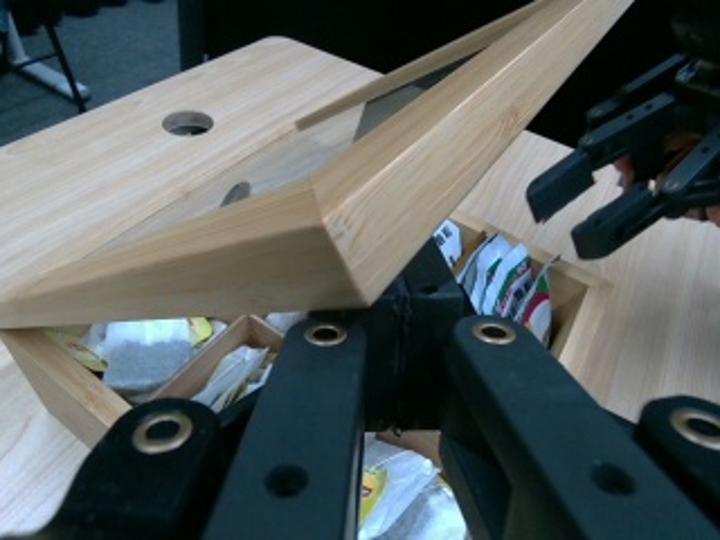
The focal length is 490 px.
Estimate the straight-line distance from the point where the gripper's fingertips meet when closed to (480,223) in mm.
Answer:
217

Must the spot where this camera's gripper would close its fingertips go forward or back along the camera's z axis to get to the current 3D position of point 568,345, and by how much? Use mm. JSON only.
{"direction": "forward", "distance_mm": 141}

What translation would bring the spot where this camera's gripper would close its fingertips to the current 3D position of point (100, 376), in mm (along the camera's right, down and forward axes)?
(-126, 47, 107)

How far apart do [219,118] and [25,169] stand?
0.601 feet

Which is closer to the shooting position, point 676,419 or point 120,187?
point 676,419

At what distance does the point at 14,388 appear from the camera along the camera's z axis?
27.0cm

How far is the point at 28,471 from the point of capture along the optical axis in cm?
24.0

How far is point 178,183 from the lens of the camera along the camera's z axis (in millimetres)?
417

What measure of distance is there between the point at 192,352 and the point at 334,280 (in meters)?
0.178

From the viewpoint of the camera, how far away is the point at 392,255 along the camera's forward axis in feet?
0.276

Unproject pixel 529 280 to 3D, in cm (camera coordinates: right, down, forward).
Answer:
(10.3, 0.6, 29.8)

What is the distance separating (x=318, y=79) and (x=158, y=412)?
22.92 inches

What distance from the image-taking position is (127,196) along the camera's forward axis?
1.303 ft

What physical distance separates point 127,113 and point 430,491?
45.8 cm

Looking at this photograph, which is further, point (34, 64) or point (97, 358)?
point (34, 64)

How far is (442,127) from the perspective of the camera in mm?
94

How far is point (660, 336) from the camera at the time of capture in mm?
369

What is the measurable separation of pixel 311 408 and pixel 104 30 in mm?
2584

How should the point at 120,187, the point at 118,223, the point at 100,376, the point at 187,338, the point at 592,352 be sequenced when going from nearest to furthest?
1. the point at 100,376
2. the point at 187,338
3. the point at 592,352
4. the point at 118,223
5. the point at 120,187

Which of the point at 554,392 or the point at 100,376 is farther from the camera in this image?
the point at 100,376

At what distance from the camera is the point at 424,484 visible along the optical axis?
201 mm

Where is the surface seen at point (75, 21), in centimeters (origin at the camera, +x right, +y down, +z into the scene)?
(-127.6, -111.5, 213.7)

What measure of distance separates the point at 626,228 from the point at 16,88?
2105mm

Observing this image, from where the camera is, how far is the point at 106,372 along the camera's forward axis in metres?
0.218

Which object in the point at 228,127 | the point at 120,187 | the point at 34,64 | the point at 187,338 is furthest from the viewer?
the point at 34,64

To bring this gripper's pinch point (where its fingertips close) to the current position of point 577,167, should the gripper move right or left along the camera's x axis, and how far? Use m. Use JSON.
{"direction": "right", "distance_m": 0.110}

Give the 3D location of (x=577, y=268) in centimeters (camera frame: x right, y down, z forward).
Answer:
(13.0, -0.1, 29.6)
